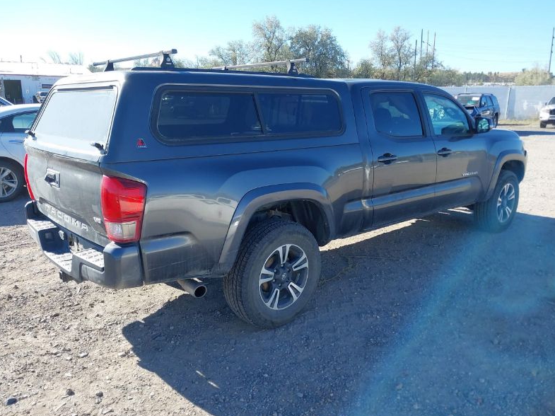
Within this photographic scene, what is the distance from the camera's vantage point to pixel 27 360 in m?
3.50

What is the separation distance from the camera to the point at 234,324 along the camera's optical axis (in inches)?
157

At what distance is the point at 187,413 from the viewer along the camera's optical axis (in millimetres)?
2929

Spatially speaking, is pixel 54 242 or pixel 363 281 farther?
pixel 363 281

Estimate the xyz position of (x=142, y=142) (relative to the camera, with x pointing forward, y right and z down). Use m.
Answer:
(3.04, -0.86, -0.42)

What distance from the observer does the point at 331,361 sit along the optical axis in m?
3.42

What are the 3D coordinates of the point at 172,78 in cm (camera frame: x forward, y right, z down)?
(329, -72, -89)

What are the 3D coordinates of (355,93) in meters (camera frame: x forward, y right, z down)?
(4.45, 0.74, -1.07)

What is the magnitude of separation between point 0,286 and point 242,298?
2.72 meters

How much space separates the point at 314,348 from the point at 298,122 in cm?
183

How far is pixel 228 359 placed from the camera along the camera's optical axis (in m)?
3.49

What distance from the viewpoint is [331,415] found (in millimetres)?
2880

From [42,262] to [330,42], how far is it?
31478mm

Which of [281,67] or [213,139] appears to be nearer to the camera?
[213,139]

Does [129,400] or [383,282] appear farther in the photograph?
[383,282]

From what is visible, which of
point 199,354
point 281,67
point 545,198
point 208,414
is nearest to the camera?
point 208,414

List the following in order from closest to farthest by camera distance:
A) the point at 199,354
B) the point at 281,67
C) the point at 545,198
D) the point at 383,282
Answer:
the point at 199,354 < the point at 383,282 < the point at 545,198 < the point at 281,67

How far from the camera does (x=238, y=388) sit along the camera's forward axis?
10.3ft

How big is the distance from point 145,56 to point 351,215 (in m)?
2.26

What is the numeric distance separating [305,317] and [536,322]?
189cm

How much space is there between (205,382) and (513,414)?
1.95 metres

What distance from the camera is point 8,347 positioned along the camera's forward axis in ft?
12.1

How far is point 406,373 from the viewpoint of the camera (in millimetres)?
3253
